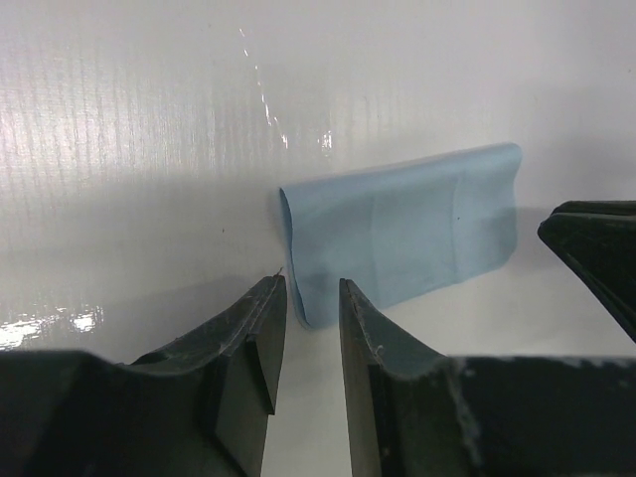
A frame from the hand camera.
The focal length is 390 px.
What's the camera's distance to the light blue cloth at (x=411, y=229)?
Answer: The distance from the camera to the light blue cloth is 19.0 cm.
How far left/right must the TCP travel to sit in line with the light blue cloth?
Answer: The sideways correction needed to align the end effector with the light blue cloth is 4.8 cm right.
